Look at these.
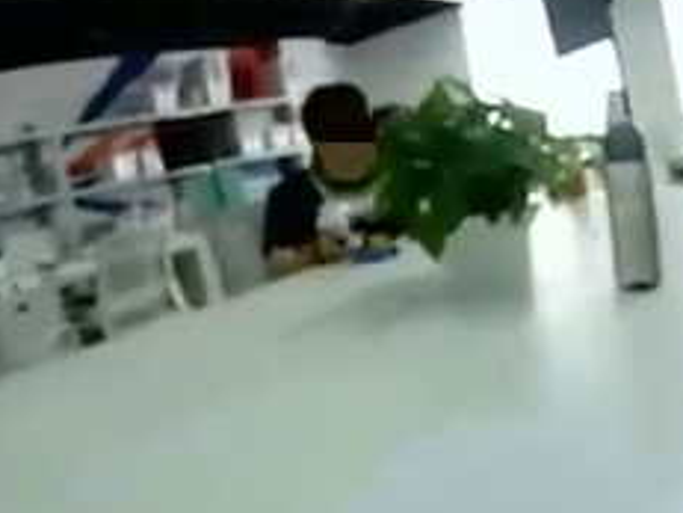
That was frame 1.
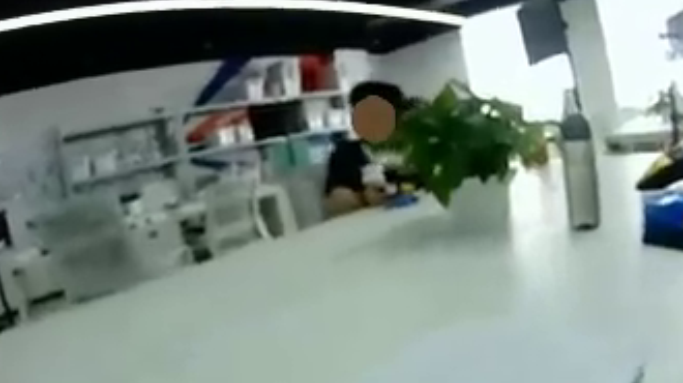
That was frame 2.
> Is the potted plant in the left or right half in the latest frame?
right
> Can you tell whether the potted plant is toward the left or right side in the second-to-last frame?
right
